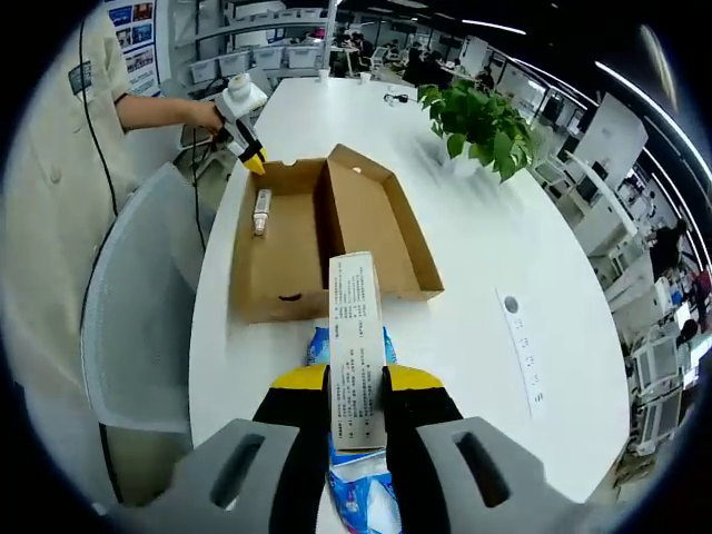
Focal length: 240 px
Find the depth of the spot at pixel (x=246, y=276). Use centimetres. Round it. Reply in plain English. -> Estimated at 34 cm.
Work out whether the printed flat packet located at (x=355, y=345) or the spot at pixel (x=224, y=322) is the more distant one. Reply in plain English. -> I think the spot at pixel (x=224, y=322).
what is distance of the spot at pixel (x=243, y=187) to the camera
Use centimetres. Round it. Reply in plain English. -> Depth: 49 cm.
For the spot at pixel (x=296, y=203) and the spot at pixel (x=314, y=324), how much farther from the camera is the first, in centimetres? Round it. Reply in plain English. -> Estimated 13 cm.
